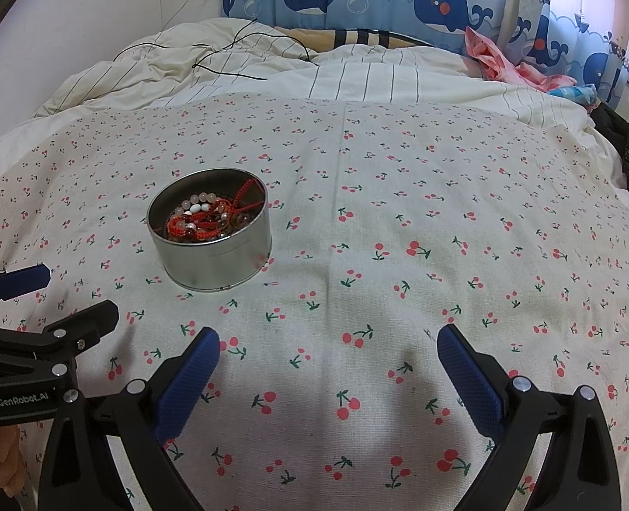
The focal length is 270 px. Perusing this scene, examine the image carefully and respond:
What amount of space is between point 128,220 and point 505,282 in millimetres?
347

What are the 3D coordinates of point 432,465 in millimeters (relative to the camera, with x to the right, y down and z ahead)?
(57, 105, 93)

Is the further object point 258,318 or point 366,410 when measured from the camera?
point 258,318

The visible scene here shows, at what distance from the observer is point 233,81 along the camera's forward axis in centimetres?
54.0

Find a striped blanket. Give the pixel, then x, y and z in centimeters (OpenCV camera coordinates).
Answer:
(371, 78), at (11.6, -37.7, 47.4)

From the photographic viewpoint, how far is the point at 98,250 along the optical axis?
19.8 cm

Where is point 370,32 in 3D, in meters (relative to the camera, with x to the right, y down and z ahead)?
(0.180, -0.777, 0.683)

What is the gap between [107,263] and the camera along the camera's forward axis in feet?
0.616

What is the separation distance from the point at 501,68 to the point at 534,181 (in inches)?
21.90

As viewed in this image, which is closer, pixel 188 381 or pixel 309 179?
pixel 188 381

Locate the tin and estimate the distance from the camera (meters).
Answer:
[216, 246], 0.163 meters

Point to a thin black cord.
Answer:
(231, 45)

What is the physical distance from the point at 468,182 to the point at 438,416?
0.781 ft

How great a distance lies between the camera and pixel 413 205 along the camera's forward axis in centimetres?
22.7

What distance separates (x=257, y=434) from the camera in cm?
11.6

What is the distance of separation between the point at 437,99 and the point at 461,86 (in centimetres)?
9.4

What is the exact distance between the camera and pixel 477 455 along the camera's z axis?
9.1cm

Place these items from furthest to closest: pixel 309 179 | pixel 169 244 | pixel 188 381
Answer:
1. pixel 309 179
2. pixel 169 244
3. pixel 188 381

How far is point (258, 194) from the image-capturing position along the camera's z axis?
202 mm

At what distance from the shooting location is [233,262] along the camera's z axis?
0.179m
